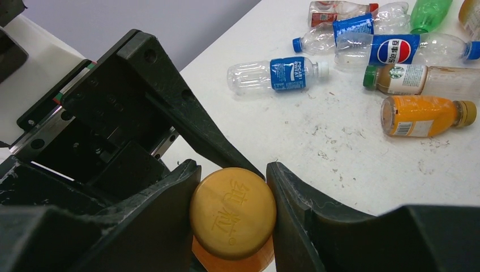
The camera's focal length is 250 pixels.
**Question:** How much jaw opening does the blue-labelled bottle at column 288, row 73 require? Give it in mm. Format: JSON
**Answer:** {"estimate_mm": 65}

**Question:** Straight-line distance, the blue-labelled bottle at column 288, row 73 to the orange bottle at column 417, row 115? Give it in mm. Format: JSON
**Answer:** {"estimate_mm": 232}

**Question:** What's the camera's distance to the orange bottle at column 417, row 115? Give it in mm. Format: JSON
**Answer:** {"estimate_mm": 368}

